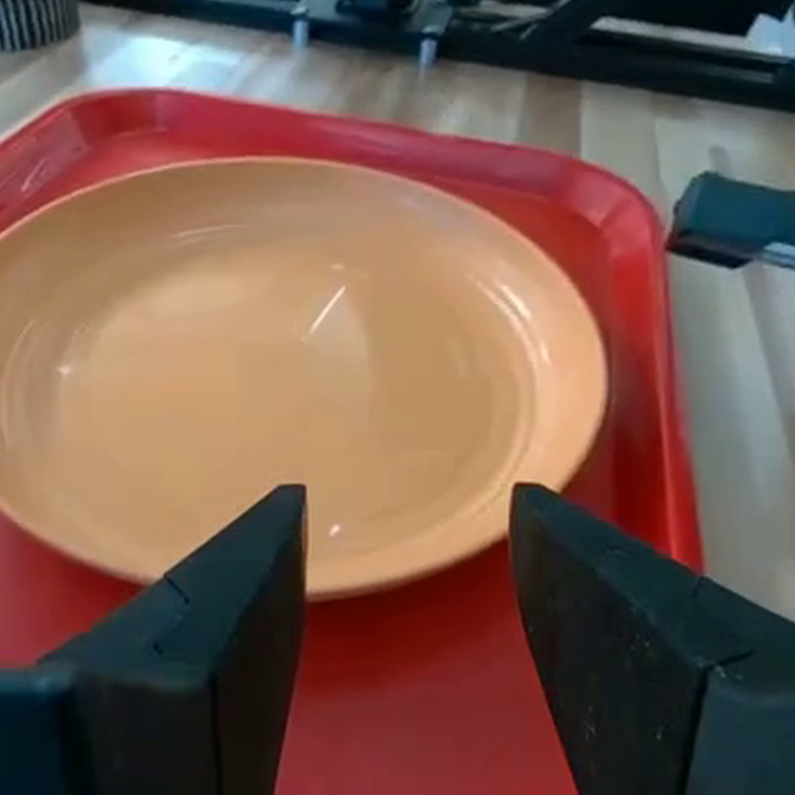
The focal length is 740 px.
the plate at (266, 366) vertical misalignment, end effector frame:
4.1 centimeters down
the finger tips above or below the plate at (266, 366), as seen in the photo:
below
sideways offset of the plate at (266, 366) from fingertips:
4.6 centimeters to the left
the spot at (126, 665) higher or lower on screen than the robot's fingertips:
lower
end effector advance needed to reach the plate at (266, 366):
20.0 centimeters
